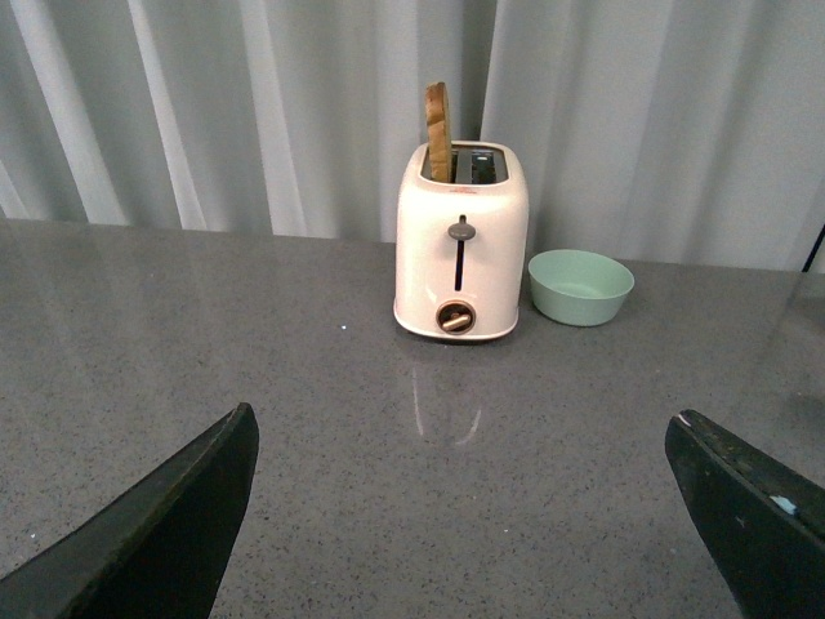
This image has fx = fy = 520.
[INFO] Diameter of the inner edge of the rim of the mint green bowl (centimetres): 12.4
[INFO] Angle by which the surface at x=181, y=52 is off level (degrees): 88
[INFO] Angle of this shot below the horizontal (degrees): 31
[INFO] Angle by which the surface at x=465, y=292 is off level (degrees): 88
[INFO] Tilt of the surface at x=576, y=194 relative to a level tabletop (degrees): 86
